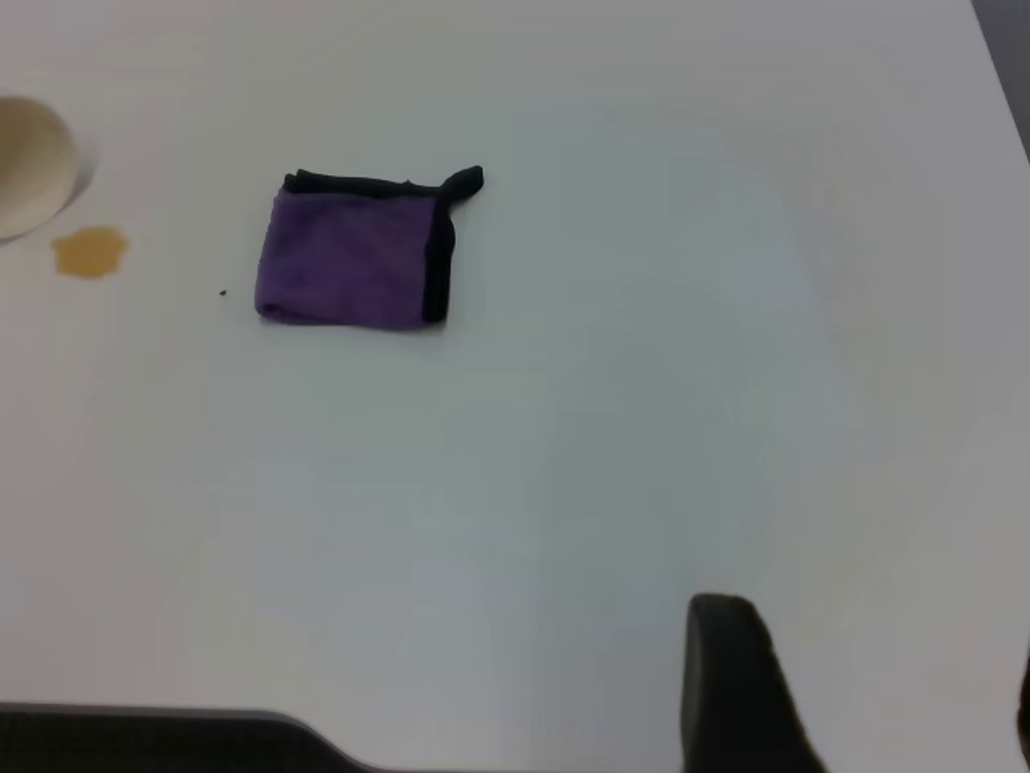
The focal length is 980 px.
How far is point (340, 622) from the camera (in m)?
0.484
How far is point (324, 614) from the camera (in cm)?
48.6
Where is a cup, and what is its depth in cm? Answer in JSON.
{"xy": [29, 169], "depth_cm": 62.0}
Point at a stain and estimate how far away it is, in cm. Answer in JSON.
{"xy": [89, 252], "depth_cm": 59.7}
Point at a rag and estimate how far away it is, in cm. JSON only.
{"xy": [358, 258], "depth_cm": 58.0}
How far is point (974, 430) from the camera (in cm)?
54.3
